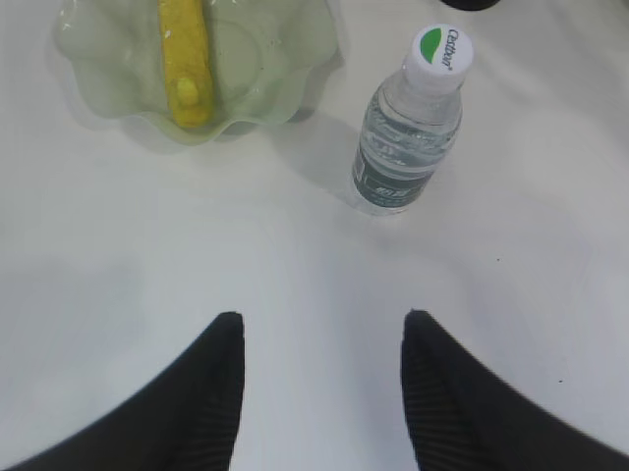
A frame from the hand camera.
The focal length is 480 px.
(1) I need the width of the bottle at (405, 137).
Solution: About 6 centimetres.
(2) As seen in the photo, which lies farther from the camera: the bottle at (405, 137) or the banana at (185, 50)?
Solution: The banana.
